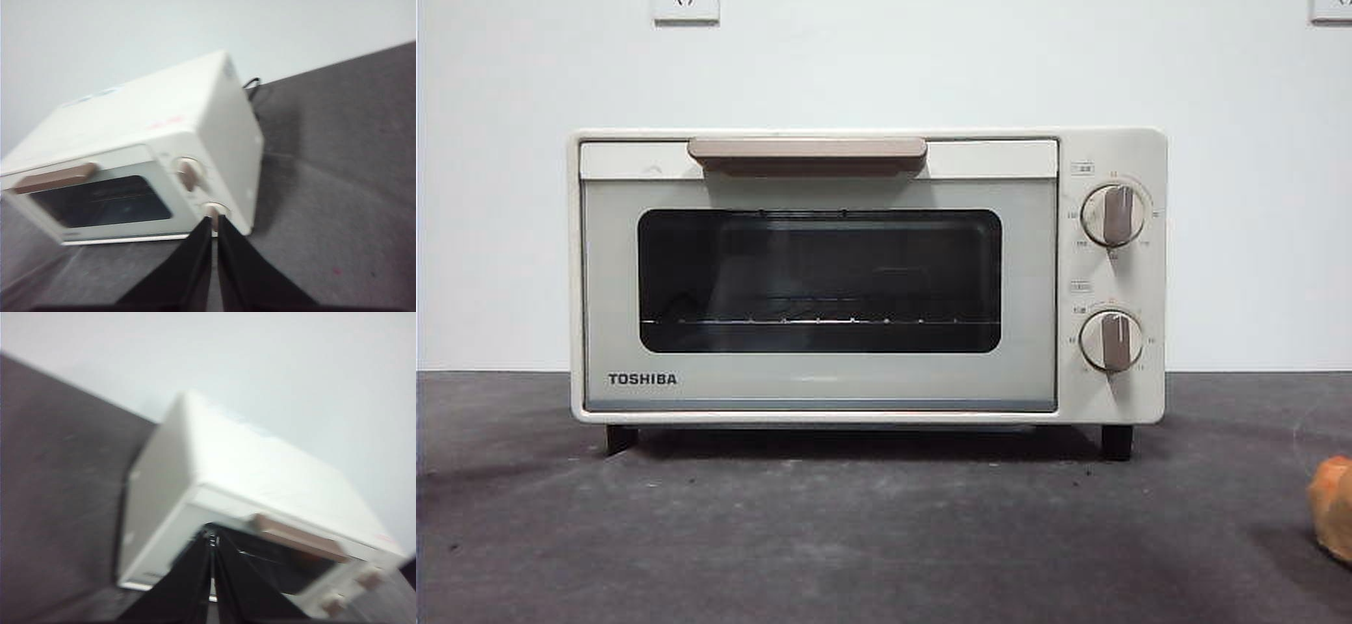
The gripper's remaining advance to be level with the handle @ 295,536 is 0.158 m.
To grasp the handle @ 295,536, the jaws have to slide right.
